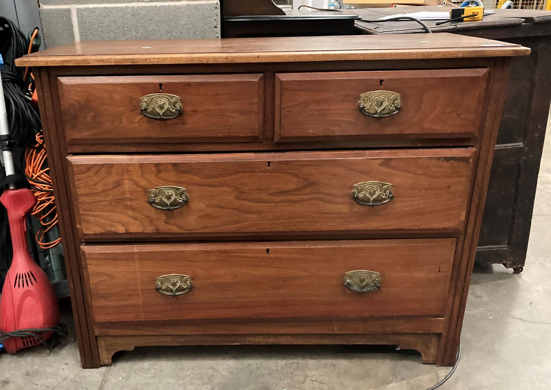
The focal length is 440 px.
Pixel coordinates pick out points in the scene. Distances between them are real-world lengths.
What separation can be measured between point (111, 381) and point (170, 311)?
249 millimetres

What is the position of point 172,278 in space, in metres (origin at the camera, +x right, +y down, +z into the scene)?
(-0.25, 0.20, 1.06)

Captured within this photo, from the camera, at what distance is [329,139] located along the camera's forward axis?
37.8 inches

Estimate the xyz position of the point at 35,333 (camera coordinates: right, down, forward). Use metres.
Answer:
(-0.65, 0.37, 1.18)

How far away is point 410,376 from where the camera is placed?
3.81ft

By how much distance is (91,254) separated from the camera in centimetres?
104

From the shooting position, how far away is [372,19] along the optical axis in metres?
1.59

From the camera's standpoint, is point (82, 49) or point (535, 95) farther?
point (535, 95)

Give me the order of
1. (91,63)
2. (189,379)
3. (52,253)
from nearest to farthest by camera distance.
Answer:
(91,63), (189,379), (52,253)

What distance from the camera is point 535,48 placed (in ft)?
4.23

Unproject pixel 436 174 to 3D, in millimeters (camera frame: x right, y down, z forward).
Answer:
(363, -47, 983)

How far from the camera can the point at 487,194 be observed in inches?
56.9

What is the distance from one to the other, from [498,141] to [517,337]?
0.60m

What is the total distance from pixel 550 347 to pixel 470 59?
2.93ft

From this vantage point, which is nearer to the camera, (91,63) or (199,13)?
(91,63)

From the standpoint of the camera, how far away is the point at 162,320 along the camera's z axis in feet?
3.66

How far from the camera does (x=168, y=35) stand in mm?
1312

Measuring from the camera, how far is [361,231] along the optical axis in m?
1.04

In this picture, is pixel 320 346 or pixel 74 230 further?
pixel 320 346

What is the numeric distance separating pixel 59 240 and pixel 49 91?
1.80 ft

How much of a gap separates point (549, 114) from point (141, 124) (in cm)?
448

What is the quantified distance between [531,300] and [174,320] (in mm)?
1185

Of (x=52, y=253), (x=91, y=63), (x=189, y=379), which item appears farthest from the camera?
(x=52, y=253)
